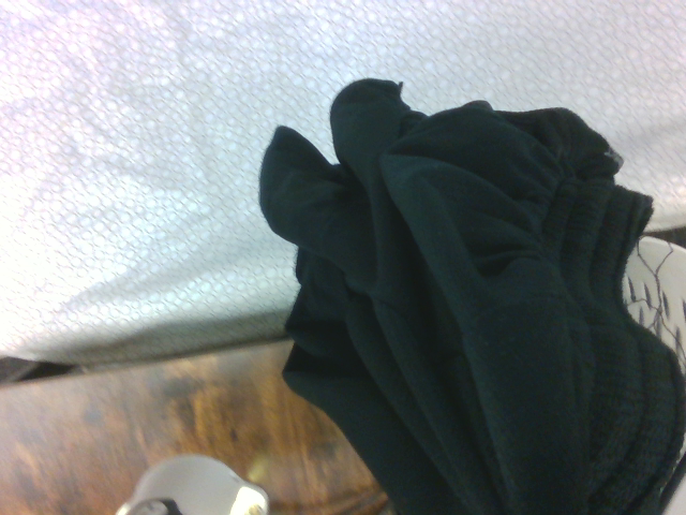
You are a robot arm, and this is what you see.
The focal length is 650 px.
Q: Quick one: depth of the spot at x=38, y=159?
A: 0.865 m.
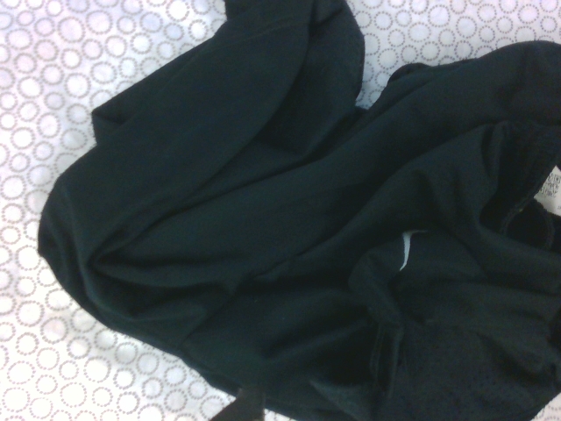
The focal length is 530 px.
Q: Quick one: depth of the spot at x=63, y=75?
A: 0.343 m.
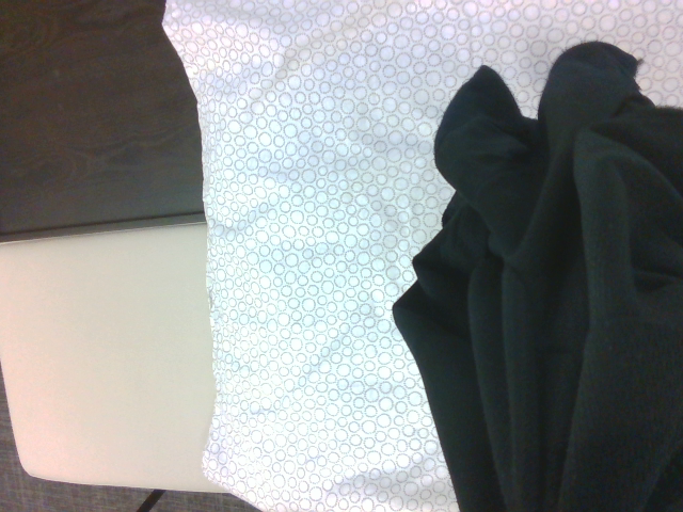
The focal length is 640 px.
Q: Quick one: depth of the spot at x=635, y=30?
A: 0.606 m.
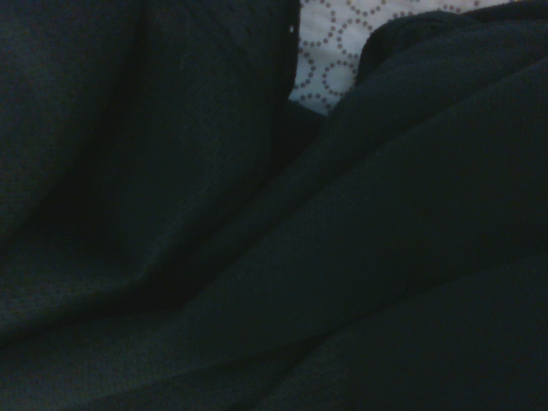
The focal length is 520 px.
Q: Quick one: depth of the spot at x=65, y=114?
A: 0.113 m.
